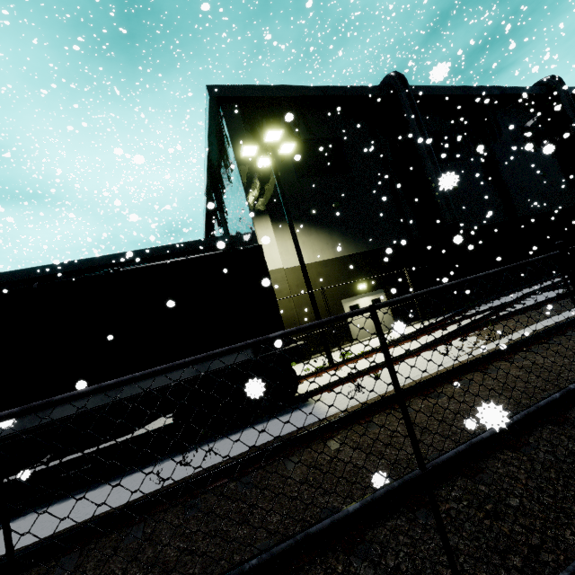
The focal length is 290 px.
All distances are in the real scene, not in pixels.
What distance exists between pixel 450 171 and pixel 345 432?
890 inches

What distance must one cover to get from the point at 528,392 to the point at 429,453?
219 centimetres

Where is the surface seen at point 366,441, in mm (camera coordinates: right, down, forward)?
(1186, 2324, 4336)

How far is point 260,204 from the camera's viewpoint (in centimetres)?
1579

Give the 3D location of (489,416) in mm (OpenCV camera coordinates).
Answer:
(1365, 872, 1945)

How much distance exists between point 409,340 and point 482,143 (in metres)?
20.8

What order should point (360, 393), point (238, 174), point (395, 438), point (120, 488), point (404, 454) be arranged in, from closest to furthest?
point (404, 454) < point (395, 438) < point (120, 488) < point (360, 393) < point (238, 174)

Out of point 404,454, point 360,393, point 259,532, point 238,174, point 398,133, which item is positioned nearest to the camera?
point 259,532

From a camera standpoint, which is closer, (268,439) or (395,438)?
(395,438)

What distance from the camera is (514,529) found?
7.58 feet

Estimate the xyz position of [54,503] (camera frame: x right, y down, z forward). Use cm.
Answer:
(-418, 388, 516)

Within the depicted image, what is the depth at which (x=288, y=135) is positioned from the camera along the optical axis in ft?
58.2

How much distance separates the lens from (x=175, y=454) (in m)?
5.92

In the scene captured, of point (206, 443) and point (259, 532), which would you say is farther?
point (206, 443)

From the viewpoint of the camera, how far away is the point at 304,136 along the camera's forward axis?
18.1m

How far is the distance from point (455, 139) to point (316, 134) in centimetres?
1180

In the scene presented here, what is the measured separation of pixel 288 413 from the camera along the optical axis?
21.6ft

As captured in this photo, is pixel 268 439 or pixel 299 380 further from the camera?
pixel 299 380

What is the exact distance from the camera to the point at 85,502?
4980 mm

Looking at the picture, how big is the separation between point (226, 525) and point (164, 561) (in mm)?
670

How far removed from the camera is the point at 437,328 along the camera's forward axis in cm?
1176

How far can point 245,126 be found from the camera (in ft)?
55.9

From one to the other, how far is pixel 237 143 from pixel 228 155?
349cm
